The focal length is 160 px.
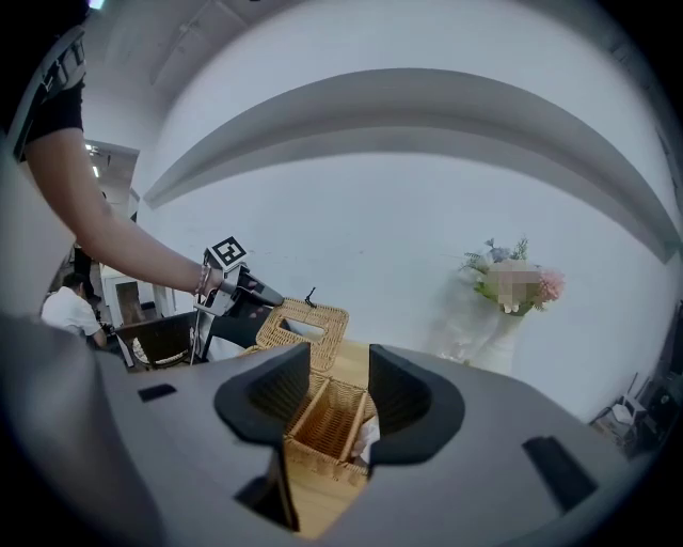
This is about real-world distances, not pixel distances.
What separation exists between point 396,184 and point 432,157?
0.132 meters

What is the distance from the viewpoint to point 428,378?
0.200 feet

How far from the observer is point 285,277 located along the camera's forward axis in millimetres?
549

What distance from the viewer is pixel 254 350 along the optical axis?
0.287 m

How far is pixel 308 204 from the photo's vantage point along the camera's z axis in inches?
19.44

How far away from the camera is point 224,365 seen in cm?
6.5

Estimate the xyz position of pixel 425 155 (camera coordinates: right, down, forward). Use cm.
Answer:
(23.1, -30.9, 36.4)

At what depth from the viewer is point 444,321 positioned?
15.30 inches

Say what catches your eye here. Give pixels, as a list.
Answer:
- box (327, 422)

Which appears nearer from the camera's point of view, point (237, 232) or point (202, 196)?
point (237, 232)

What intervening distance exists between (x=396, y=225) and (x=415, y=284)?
16.6 cm

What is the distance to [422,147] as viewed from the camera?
1.193 feet

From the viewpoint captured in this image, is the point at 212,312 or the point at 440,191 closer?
the point at 212,312

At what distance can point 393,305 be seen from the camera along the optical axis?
0.435m

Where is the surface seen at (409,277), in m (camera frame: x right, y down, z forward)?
(0.182, 0.027, 0.414)

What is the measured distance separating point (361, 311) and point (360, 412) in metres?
0.302

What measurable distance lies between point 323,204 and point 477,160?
0.468 m

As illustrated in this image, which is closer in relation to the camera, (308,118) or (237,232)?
(308,118)
